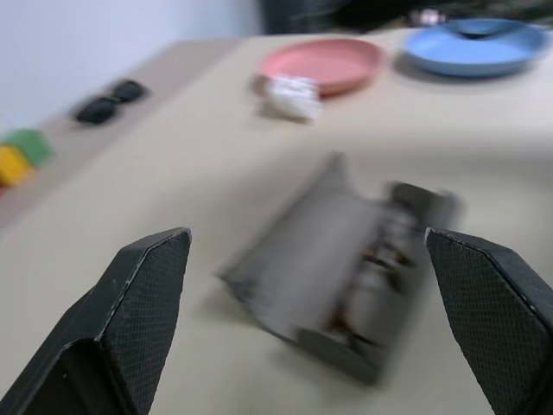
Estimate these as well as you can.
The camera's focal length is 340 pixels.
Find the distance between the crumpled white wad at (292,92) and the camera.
42.8 cm
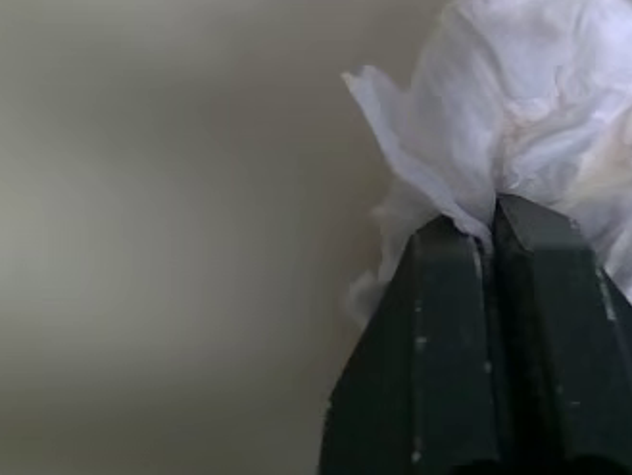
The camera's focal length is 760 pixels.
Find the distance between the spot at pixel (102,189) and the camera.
10.4 cm
